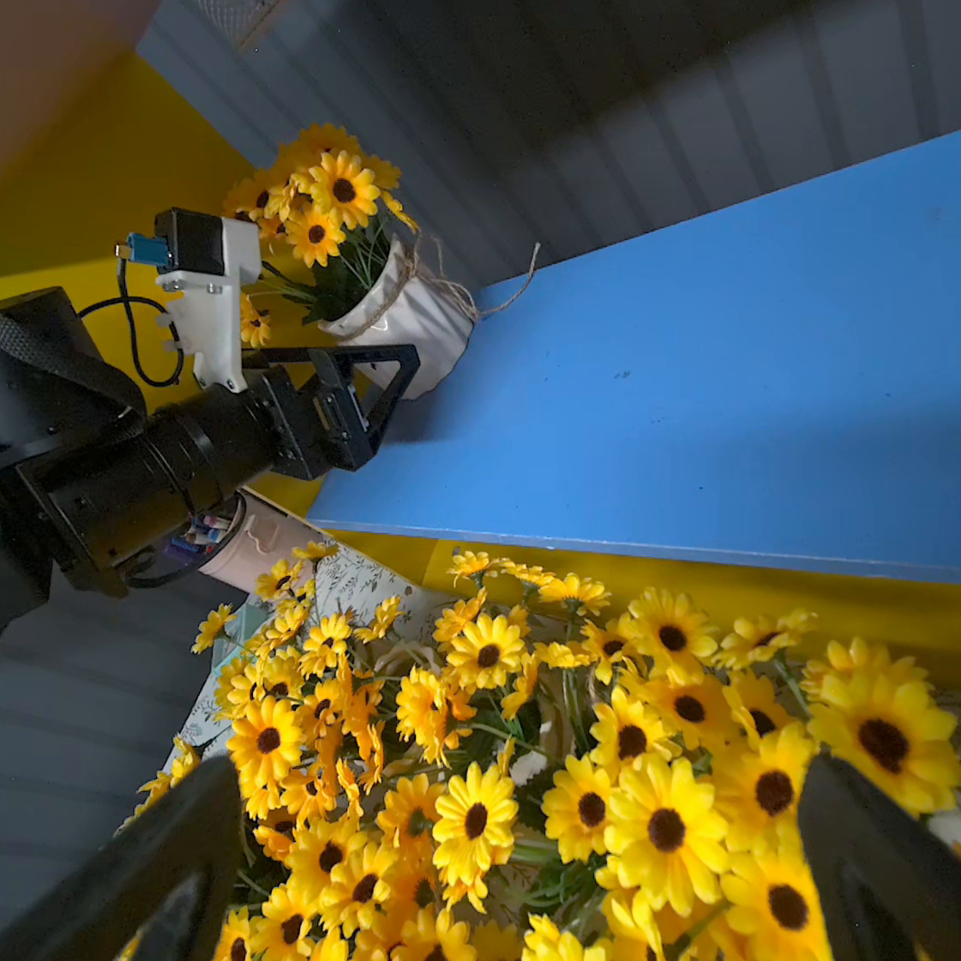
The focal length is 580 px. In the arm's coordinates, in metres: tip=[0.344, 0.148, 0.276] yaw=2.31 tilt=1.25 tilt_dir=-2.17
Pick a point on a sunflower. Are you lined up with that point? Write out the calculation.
Sunflower: pixel (883, 724)
Spot straight below the gripper: (779, 894)
Error right in the image ≈ 0.045 m
Error up in the image ≈ 0.033 m
Image right, in the arm's axes = (cos(yaw), sin(yaw)) = (cos(2.31), sin(2.31)) = (-0.674, 0.739)
Image up, in the arm's axes = (-sin(yaw), cos(yaw)) = (-0.739, -0.674)
Move = error right × image right + error up × image up = 0.045 × (-0.674, 0.739) + 0.033 × (-0.739, -0.674) = (-0.055, 0.011) m
Target = tip + move = (0.344, 0.148) + (-0.055, 0.011) = (0.289, 0.159) m
Distance to move = √((-0.055)² + 0.011²) = 0.056 m
Lined up (within 0.02 m)? 0.056 ≥ 0.02, so no
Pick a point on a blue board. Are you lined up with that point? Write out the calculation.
Blue board: pixel (923, 368)
Spot straight below the gripper: (779, 894)
Error right in the image ≈ 0.099 m
Error up in the image ≈ 0.148 m
Image right, in the arm's axes = (cos(yaw), sin(yaw)) = (cos(2.31), sin(2.31)) = (-0.674, 0.739)
Image up, in the arm's axes = (-sin(yaw), cos(yaw)) = (-0.739, -0.674)
Move = error right × image right + error up × image up = 0.099 × (-0.674, 0.739) + 0.148 × (-0.739, -0.674) = (-0.176, -0.027) m
Target = tip + move = (0.344, 0.148) + (-0.176, -0.027) = (0.168, 0.121) m
Distance to move = √((-0.176)² + (-0.027)²) = 0.178 m
Lined up (within 0.02 m)? 0.178 ≥ 0.02, so no
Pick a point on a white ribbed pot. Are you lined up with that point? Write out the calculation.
White ribbed pot: pixel (414, 317)
Spot straight below the gripper: (779, 894)
Error right in the image ≈ -0.141 m
Error up in the image ≈ 0.300 m
Image right, in the arm's axes = (cos(yaw), sin(yaw)) = (cos(2.31), sin(2.31)) = (-0.674, 0.739)
Image up, in the arm's axes = (-sin(yaw), cos(yaw)) = (-0.739, -0.674)
Move = error right × image right + error up × image up = -0.141 × (-0.674, 0.739) + 0.300 × (-0.739, -0.674) = (-0.127, -0.306) m
Target = tip + move = (0.344, 0.148) + (-0.127, -0.306) = (0.217, -0.158) m
Distance to move = √((-0.127)² + (-0.306)²) = 0.331 m
Lined up (within 0.02 m)? 0.331 ≥ 0.02, so no
